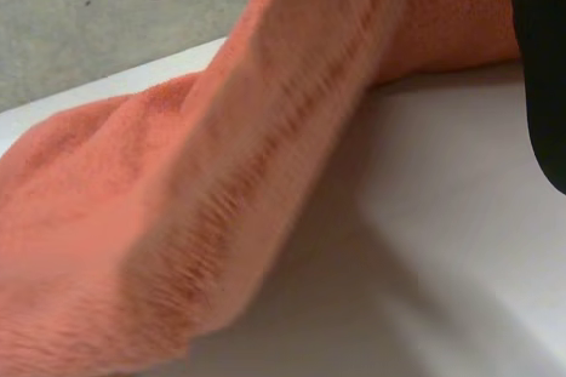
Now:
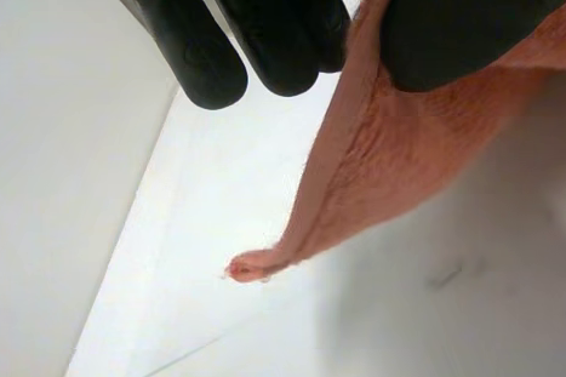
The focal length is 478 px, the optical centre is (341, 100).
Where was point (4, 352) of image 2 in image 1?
out of view
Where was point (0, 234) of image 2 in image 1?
out of view
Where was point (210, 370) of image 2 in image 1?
out of view
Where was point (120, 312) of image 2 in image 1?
out of view
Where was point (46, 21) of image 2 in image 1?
out of view
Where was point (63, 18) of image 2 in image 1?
out of view
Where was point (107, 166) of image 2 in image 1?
out of view
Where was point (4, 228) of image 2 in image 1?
out of view
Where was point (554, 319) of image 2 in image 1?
out of view
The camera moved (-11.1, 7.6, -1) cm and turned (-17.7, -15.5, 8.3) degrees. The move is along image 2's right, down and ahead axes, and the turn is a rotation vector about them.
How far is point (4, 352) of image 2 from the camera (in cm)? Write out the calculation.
Match in image 1: out of view, so can't triangulate
Depth by eye ≈ 29.9 cm
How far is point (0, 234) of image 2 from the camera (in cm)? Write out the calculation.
Match in image 1: out of view, so can't triangulate
Depth by eye ≈ 33.8 cm
